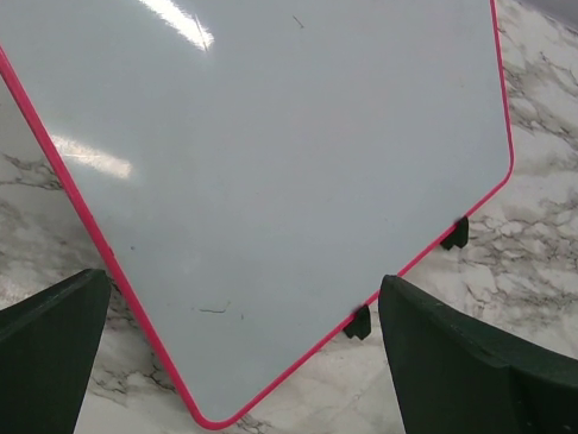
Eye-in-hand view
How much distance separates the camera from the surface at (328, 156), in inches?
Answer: I'd say 14 inches.
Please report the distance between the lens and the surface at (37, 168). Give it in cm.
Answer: 35 centimeters or so.
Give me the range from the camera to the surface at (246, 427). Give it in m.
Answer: Somewhere near 0.35 meters.
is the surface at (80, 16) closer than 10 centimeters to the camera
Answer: no
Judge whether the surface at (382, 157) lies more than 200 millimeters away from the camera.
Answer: yes
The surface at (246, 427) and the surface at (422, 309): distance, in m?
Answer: Around 0.28 meters.
